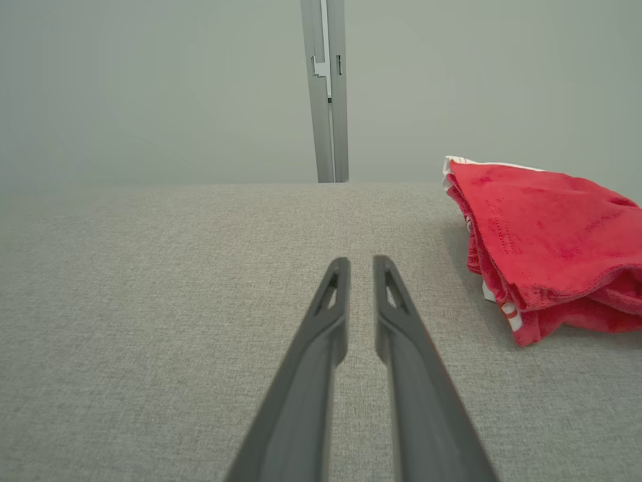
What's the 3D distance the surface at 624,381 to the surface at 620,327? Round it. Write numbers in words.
Four centimetres
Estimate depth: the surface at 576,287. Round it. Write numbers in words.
Eighteen centimetres
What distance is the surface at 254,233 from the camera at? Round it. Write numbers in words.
Thirty-four centimetres
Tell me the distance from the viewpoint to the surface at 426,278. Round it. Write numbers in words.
Twenty-seven centimetres
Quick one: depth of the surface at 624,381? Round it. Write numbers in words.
Eighteen centimetres
